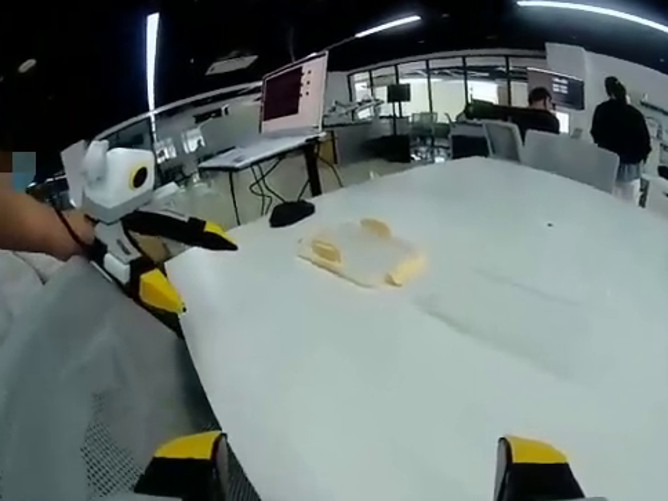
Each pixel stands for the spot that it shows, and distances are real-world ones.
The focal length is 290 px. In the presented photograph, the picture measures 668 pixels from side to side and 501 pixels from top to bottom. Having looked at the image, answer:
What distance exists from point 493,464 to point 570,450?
6.6 centimetres

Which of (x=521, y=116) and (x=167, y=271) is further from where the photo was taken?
(x=521, y=116)

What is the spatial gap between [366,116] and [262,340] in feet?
16.33

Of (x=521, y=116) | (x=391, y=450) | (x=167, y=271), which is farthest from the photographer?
(x=521, y=116)

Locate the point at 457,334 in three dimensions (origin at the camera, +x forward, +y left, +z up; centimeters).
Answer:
(24.9, -11.7, -7.8)

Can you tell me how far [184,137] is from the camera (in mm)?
4425

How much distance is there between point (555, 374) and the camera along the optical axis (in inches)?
7.09

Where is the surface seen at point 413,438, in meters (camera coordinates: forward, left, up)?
(0.167, -0.054, -0.130)

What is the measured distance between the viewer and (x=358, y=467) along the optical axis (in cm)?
15.4

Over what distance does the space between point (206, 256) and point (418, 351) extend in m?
0.43

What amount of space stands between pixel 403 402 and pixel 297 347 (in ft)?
0.39

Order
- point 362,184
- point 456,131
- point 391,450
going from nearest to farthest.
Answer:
point 391,450 < point 362,184 < point 456,131

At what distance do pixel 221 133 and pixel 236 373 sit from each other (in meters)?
5.17

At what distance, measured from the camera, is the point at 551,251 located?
35.4 cm

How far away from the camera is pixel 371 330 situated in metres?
0.28

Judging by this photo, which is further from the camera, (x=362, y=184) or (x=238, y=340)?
(x=362, y=184)

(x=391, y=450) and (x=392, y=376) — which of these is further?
(x=392, y=376)

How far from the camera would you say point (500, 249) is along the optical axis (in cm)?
37.9

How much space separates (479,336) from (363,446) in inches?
5.94

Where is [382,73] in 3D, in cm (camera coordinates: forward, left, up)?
(457.2, -80.3, 327.9)

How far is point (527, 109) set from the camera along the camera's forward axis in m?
1.61

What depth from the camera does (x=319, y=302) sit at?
0.33 meters

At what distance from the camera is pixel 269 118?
868mm
